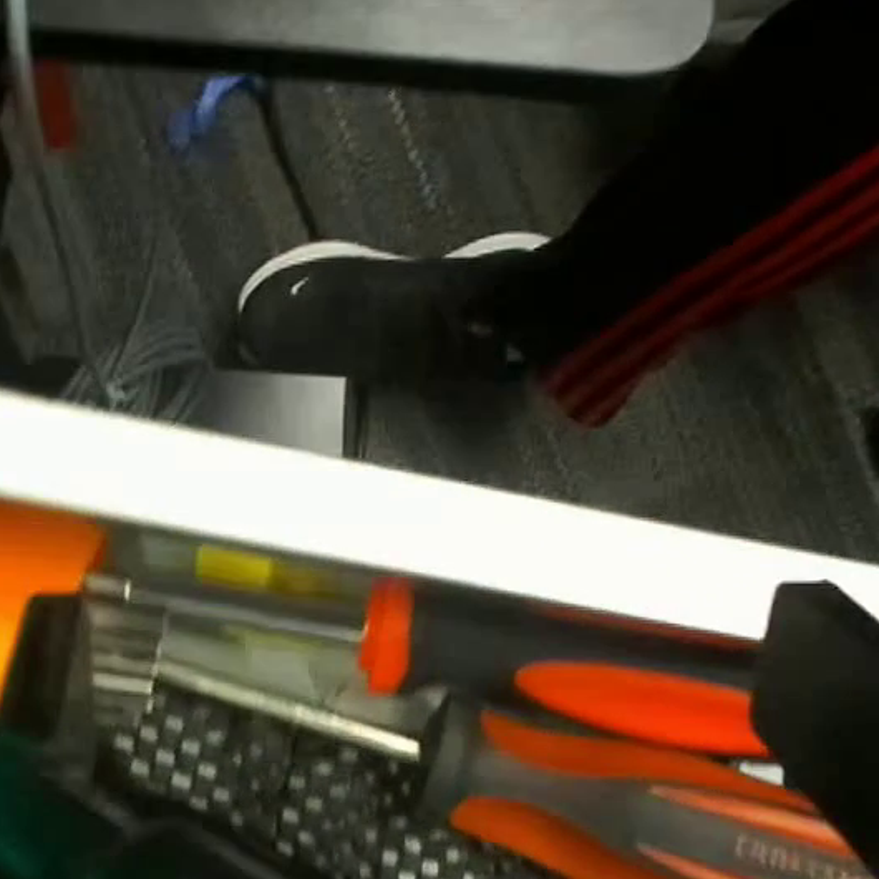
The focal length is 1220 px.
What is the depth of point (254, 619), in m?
0.301
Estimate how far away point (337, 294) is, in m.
1.083
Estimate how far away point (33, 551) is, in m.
0.290
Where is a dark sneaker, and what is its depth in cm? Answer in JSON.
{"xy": [355, 310], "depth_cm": 108.0}
